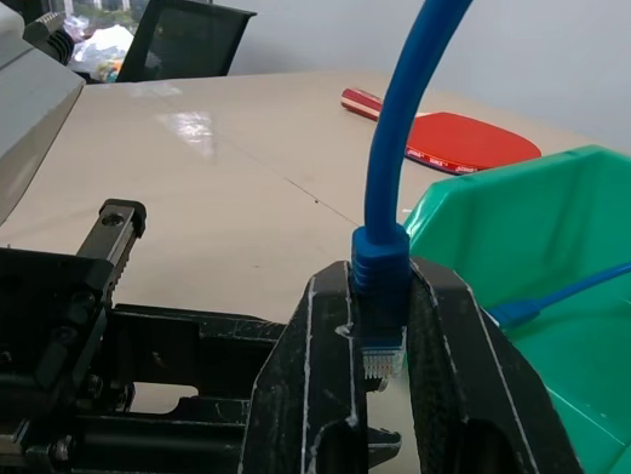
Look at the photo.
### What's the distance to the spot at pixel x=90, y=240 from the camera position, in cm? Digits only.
14

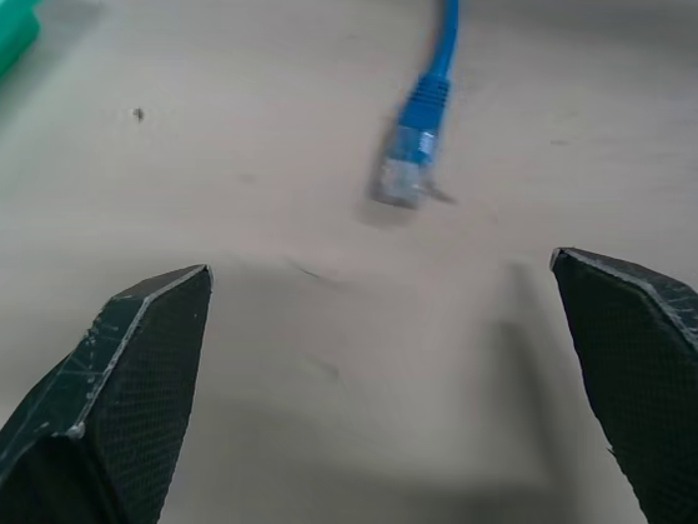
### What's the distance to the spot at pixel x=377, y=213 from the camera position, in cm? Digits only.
12

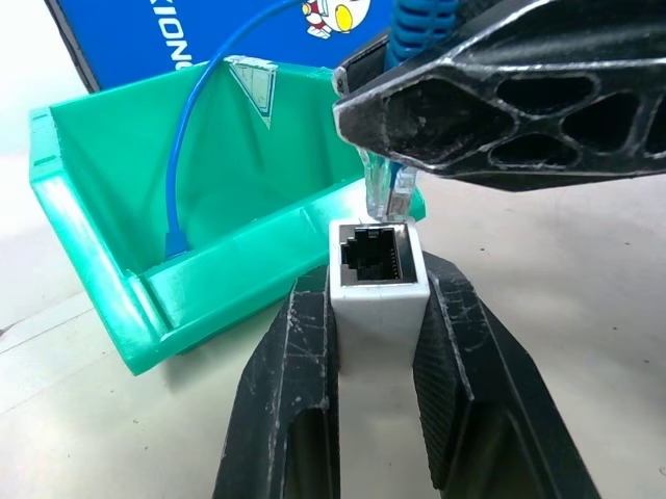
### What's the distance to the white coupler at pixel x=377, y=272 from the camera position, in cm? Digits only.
8

